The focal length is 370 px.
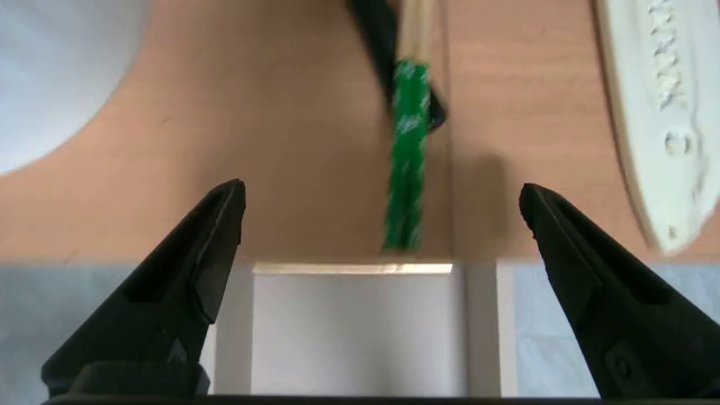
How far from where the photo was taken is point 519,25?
18.5 centimetres

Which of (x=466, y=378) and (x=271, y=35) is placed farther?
(x=466, y=378)

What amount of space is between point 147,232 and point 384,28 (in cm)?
14.0

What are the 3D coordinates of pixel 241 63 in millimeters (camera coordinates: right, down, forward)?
(-57, -67, 179)

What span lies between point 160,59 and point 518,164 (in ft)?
0.586

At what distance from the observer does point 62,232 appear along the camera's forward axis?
16.5cm

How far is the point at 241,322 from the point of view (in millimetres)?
502

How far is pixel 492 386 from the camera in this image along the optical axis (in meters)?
0.458

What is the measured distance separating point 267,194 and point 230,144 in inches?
1.18

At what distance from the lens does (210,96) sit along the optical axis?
17.6cm

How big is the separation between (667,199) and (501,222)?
0.240 ft

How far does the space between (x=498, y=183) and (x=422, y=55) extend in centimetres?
6.8

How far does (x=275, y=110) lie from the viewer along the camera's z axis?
175mm

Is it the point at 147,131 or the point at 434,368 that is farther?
the point at 434,368

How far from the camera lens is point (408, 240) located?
157 mm

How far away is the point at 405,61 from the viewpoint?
163 millimetres

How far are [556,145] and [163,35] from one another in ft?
0.647

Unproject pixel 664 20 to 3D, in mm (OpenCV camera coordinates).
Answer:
(144, -85, 173)

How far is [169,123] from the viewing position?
17.3cm

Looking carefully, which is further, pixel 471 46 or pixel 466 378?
pixel 466 378

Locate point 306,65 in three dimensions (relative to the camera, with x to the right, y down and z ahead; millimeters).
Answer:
(-25, -66, 179)
